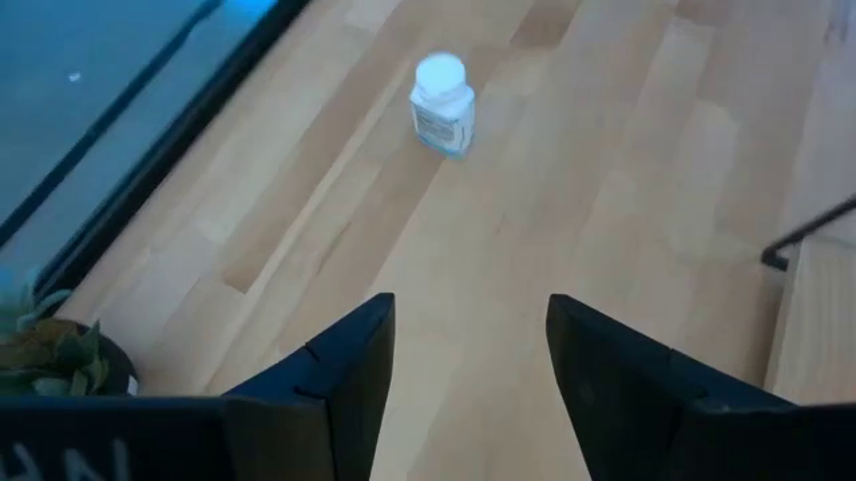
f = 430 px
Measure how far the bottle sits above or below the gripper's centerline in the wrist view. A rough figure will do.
5 centimeters up
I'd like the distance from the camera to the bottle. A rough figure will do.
34 centimeters
